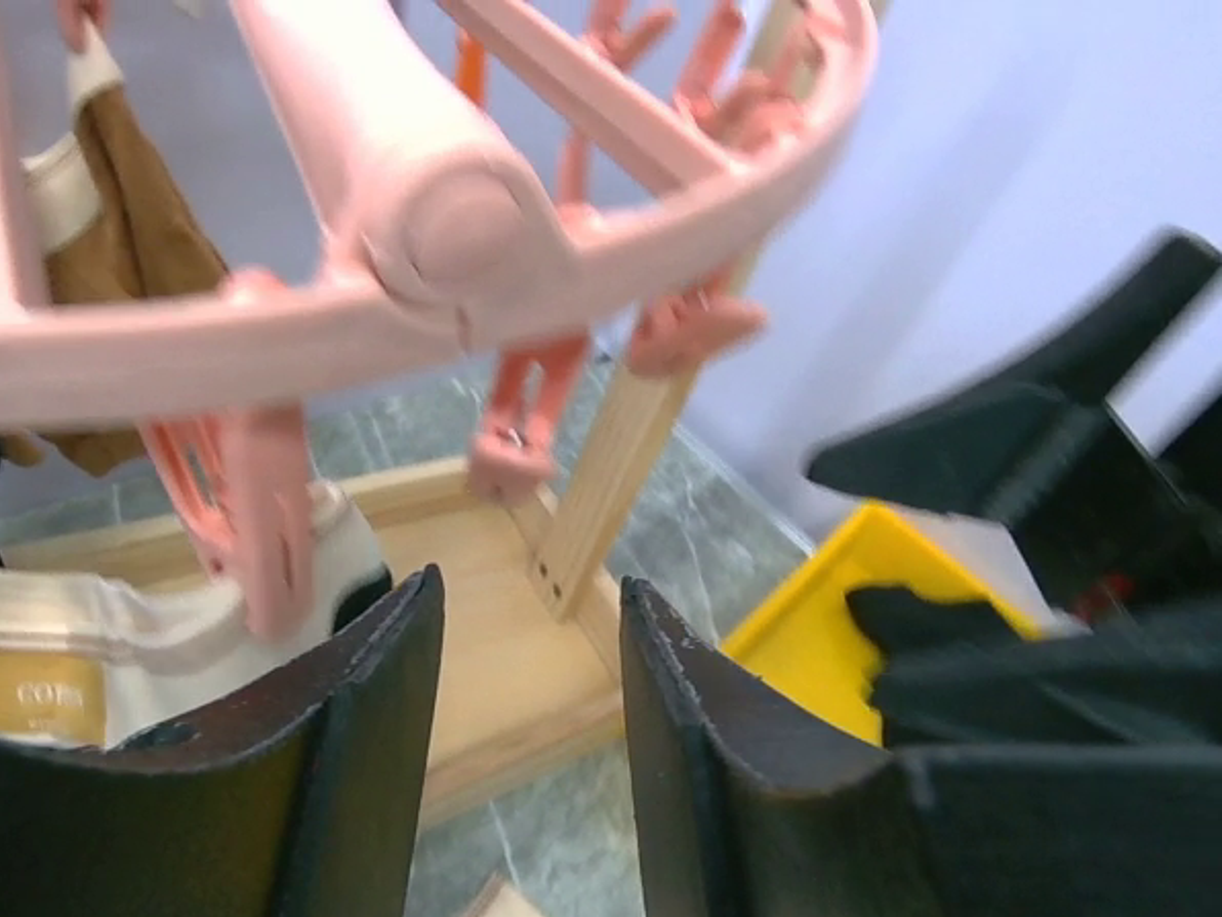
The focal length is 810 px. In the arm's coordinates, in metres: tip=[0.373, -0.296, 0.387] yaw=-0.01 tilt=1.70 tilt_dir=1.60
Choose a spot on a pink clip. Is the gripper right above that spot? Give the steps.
Pink clip: pixel (249, 522)
Going straight down, the gripper lands: below the image
Offset right in the image ≈ -0.051 m
Offset up in the image ≈ -0.002 m
Image right, in the arm's axes = (cos(yaw), sin(yaw)) = (cos(-0.01), sin(-0.01)) = (1.000, -0.010)
Image up, in the arm's axes = (-sin(yaw), cos(yaw)) = (0.010, 1.000)
Move = offset right · image right + offset up · image up = -0.051 · (1.000, -0.010) + (-0.002) · (0.010, 1.000) = (-0.051, -0.001) m
Goal = tip + move = (0.373, -0.296) + (-0.051, -0.001) = (0.322, -0.297) m
Distance to move = √((-0.051)² + (-0.001)²) = 0.051 m
Lined up (within 0.02 m)? 0.051 ≥ 0.02, so no
